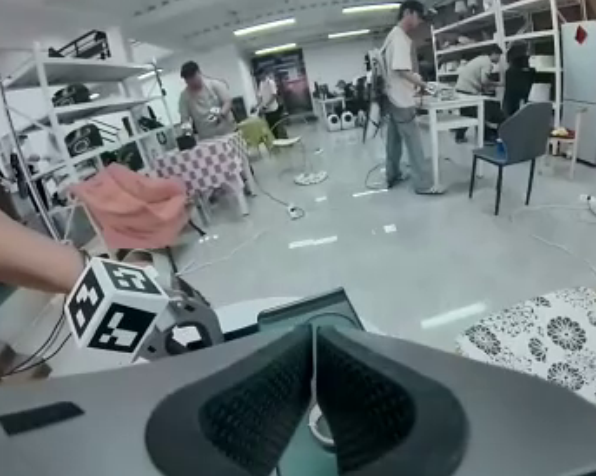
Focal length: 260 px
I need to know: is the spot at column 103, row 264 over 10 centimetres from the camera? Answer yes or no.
yes
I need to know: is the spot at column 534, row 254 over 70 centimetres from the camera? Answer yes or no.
yes
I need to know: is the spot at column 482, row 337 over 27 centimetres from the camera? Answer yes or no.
yes
